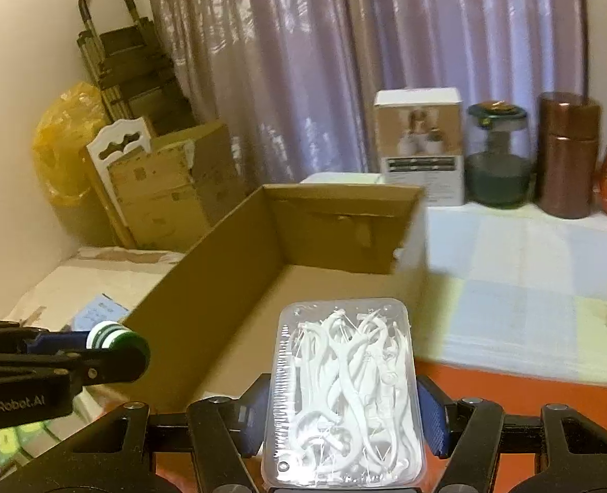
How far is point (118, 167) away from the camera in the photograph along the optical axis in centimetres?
125.7

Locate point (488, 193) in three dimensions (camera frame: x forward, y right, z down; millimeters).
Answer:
(575, 297, -93)

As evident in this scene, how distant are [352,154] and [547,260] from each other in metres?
1.315

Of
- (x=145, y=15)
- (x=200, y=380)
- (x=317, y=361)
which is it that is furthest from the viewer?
(x=145, y=15)

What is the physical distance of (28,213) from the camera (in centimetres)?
131.3

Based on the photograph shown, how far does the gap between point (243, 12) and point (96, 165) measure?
0.890 meters

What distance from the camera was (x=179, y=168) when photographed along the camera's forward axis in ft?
3.795

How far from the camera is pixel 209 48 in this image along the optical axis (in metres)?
1.647

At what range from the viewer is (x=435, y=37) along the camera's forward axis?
1.256m

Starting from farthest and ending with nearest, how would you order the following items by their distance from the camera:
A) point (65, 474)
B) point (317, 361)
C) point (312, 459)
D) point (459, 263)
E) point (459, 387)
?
point (459, 263) > point (459, 387) > point (317, 361) > point (312, 459) > point (65, 474)

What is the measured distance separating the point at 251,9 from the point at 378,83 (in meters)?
0.663

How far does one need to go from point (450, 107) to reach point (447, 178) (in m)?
0.121

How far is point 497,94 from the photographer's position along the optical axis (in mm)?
1237

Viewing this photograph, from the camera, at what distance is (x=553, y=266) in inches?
17.21

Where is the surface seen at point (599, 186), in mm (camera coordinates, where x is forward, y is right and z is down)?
(498, 481, -116)

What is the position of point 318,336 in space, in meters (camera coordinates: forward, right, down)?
(0.143, 0.006, 0.034)

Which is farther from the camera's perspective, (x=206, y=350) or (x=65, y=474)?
(x=206, y=350)

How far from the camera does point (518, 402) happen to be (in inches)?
11.61

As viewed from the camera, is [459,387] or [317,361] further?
[459,387]

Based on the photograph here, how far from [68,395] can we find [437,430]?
13.6 cm

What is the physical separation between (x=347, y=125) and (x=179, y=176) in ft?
2.595

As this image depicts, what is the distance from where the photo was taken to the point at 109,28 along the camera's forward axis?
151.1 cm
